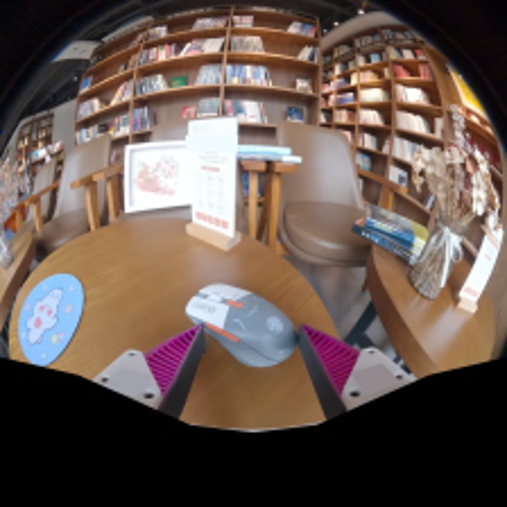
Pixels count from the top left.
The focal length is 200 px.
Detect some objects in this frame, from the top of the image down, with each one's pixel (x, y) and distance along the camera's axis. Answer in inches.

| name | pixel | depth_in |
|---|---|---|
| book | [207, 107] | 52.4 |
| book | [186, 112] | 58.7 |
| book | [295, 114] | 59.1 |
| brown leather chair | [166, 130] | 30.2 |
| white sign with wooden base | [211, 145] | 10.7 |
| book | [279, 150] | 23.5 |
| white picture frame | [157, 175] | 27.1 |
| brown leather chair | [320, 202] | 35.5 |
| book | [410, 234] | 14.3 |
| book | [390, 245] | 14.4 |

